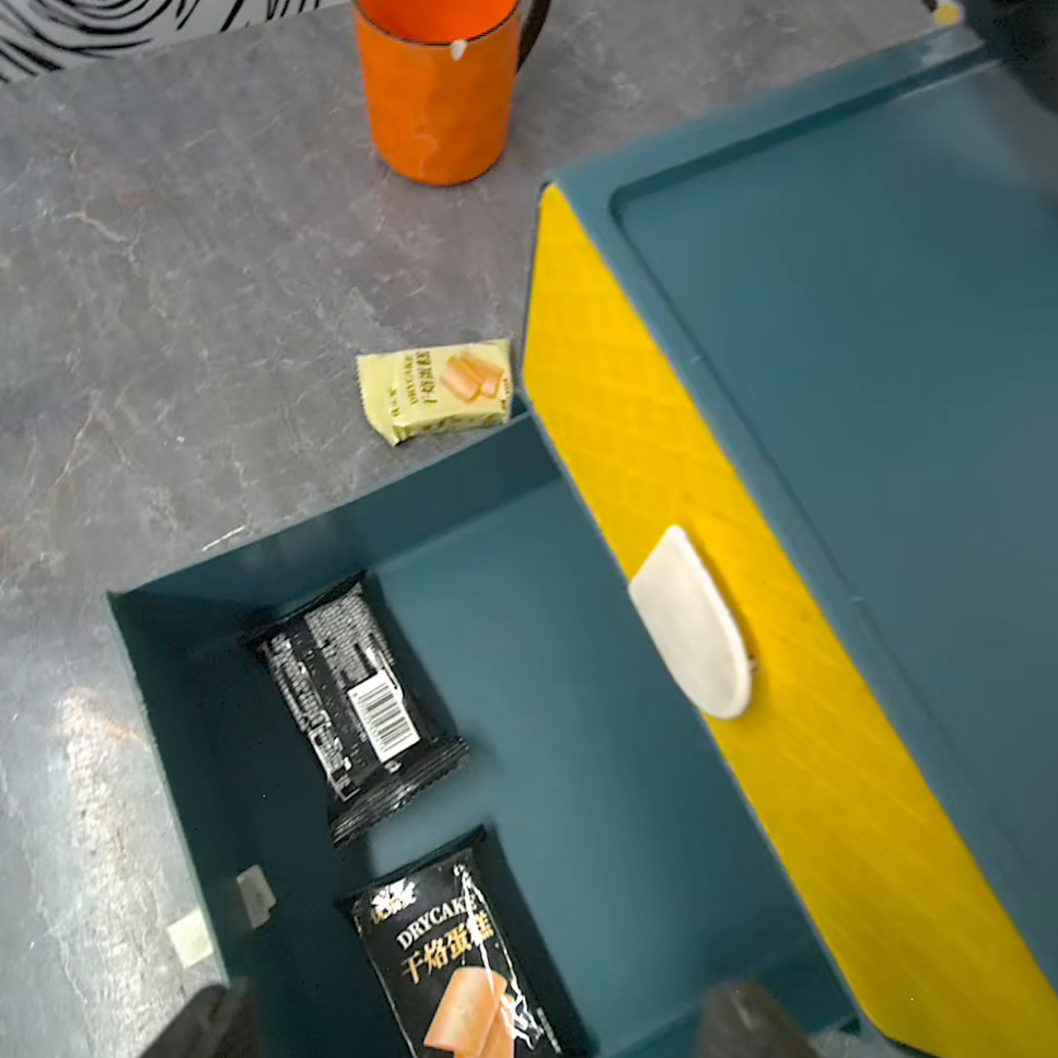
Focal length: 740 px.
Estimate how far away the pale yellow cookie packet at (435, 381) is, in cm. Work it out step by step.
Actual span ≈ 4.4 cm
Edges: (431, 348), (441, 432)
Span in the image = √((441 − 431)² + (432 − 348)²) = 85 px
Distance from the camera = focal length × actual span ÷ span in the image = 740 × 4.4 ÷ 85 = 38.3 cm
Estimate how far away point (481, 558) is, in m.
0.294
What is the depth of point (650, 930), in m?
0.256
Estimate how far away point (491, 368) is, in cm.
39.0
